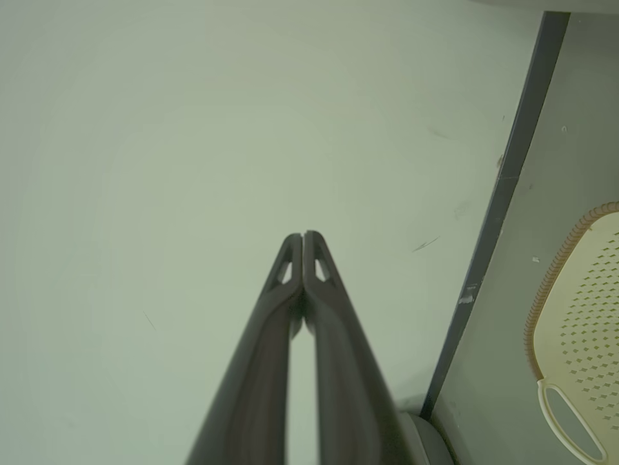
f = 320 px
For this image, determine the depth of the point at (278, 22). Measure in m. Roughly 0.405 m.
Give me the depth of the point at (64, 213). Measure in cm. I'd estimate 50.5 cm.
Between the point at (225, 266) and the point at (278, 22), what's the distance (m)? It's about 0.429 m.
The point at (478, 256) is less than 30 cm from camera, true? No
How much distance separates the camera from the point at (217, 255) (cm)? It's roughly 61.3 cm from the lens.
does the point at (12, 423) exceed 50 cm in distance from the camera Yes
